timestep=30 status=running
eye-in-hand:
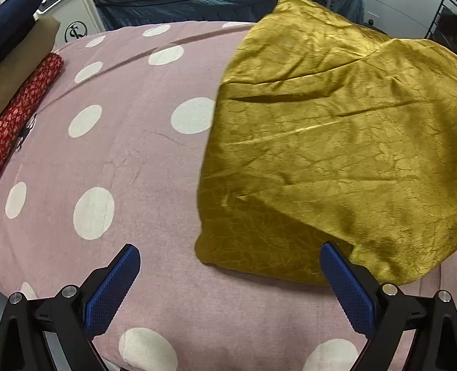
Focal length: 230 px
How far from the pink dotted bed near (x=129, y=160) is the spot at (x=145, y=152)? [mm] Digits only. 28
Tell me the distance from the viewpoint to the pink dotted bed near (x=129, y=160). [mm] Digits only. 297
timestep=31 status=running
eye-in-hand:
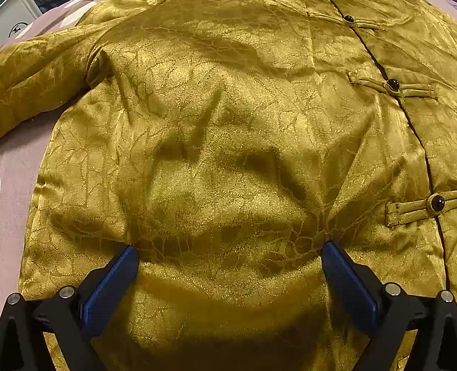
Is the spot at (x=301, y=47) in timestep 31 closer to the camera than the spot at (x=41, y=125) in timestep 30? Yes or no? yes
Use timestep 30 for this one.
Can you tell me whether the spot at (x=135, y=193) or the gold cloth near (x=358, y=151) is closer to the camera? gold cloth near (x=358, y=151)
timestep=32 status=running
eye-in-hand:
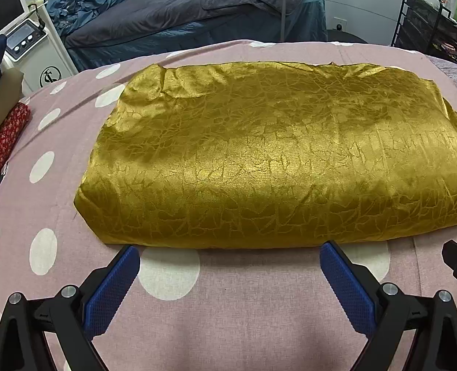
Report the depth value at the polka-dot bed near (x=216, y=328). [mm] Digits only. 188
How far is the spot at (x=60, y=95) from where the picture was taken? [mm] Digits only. 468
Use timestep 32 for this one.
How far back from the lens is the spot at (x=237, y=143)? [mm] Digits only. 189
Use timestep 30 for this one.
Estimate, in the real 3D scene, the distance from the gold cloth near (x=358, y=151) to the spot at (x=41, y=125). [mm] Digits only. 547
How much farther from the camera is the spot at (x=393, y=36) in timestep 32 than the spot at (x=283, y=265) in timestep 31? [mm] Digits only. 796
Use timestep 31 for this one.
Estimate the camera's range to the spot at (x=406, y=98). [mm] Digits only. 114
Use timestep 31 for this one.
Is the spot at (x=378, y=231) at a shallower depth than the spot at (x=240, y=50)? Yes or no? yes
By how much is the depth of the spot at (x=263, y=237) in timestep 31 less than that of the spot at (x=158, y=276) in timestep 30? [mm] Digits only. 137
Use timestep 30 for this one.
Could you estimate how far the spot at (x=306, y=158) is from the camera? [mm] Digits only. 160
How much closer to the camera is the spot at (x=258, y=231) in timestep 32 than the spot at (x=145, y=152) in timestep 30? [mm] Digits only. 125
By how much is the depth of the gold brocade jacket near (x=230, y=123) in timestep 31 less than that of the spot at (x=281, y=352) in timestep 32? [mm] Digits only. 62
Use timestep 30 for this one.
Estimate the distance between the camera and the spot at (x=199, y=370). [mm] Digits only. 187
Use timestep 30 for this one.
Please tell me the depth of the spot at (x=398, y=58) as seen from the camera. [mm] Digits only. 144
